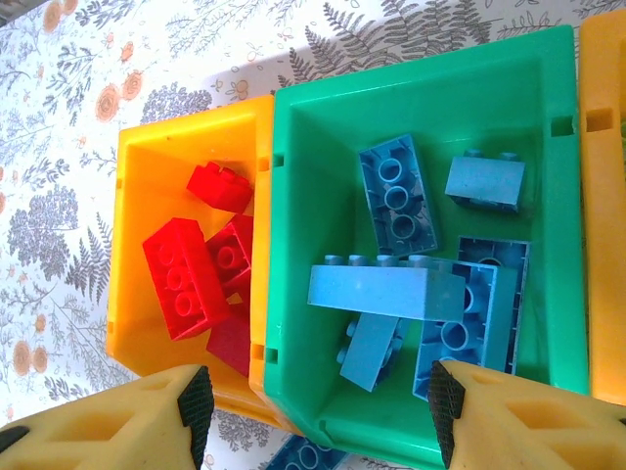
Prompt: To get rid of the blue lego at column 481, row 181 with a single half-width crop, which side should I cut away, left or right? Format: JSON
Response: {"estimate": "right"}

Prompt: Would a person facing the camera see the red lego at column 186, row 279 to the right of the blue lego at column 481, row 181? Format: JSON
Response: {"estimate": "yes"}

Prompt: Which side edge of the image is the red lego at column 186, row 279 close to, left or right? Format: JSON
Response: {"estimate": "left"}

